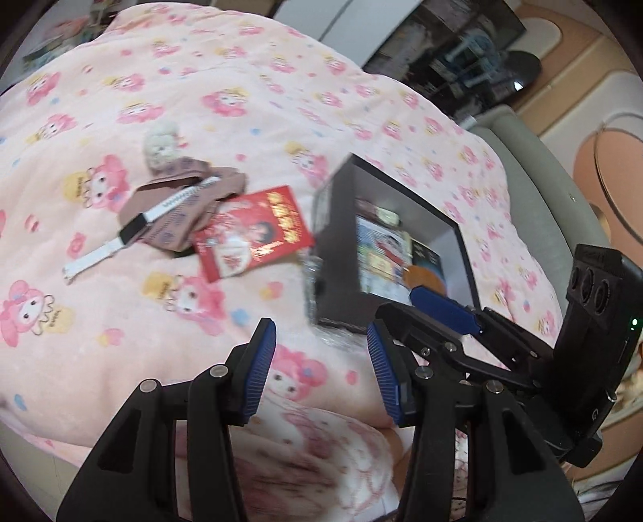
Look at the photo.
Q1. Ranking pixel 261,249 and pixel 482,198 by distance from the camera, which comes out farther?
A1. pixel 482,198

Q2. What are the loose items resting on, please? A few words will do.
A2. A pink patterned bedspread or blanket

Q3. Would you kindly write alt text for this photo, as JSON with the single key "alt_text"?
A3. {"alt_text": "Black robot grippers with blue tips reach over pink patterned fabric holding a dark open box, a red printed packet and a brownish cloth with a white and black strip on it."}

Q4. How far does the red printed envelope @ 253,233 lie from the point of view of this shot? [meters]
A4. 0.281 metres

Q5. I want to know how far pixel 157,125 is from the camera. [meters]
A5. 0.253 metres

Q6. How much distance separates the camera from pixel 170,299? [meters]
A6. 0.228 metres

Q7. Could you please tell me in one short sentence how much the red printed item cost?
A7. I'm afraid the photo can't tell me what it cost.

